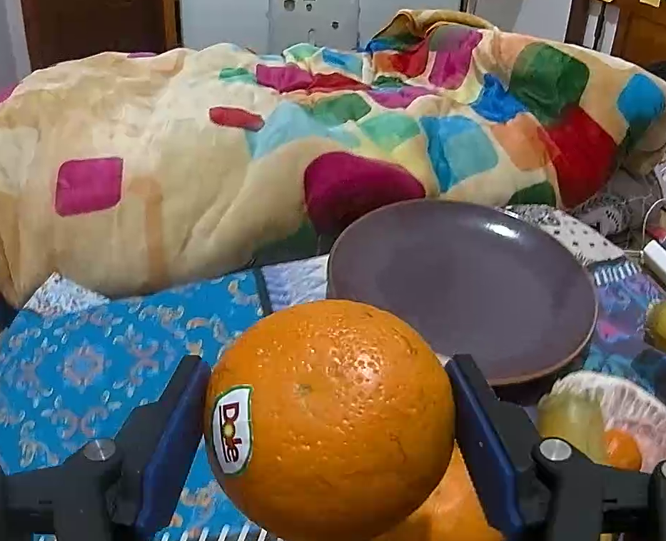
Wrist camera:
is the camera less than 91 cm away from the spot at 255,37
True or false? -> false
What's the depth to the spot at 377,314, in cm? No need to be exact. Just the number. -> 11
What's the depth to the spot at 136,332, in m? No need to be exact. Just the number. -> 0.27
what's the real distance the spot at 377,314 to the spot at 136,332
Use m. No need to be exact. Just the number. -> 0.22
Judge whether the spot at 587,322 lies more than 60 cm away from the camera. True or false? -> false
